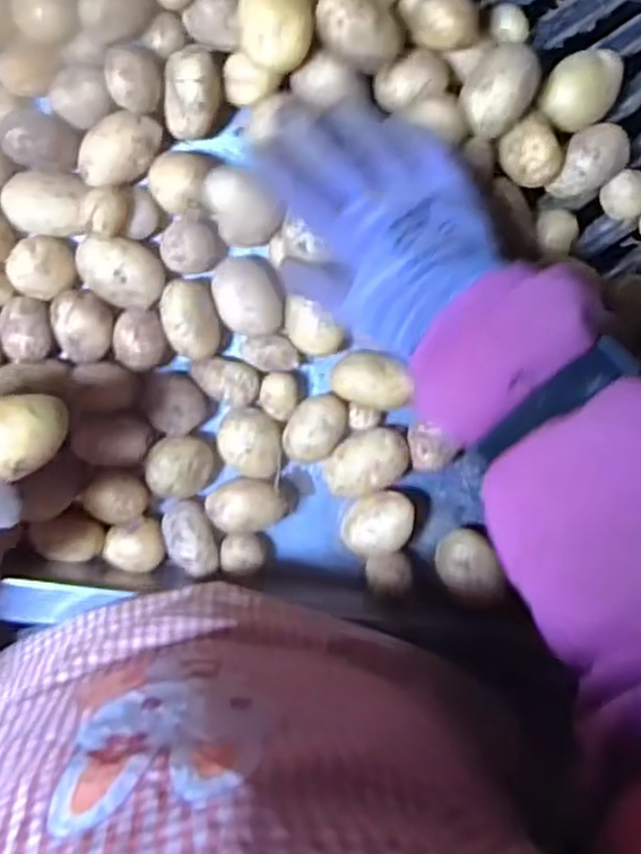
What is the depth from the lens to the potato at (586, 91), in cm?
47.4
